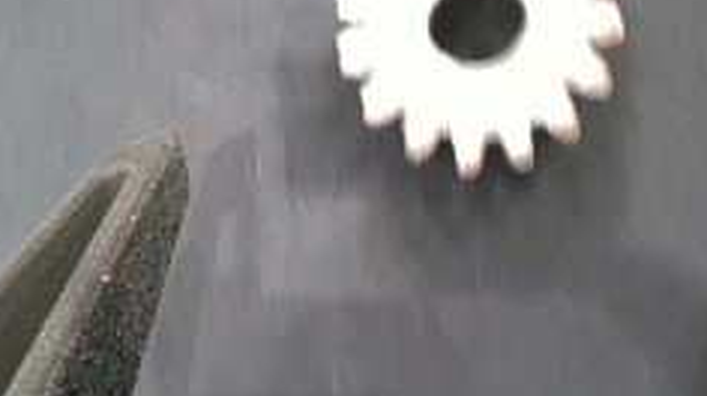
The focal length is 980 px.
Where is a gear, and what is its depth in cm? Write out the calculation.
Pixel: (474, 7)
Endpoints: (344, 29), (619, 13)
Size in pixels = sqrt((619 - 344)**2 + (29 - 13)**2) = 275 px
Real size ~ 4.1 cm
Depth = focal length * real size / size in pixels = 980 * 4.1 / 275 = 14.6 cm
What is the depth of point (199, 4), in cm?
16.8
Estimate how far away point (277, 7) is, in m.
0.167
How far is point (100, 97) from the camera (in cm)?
17.0
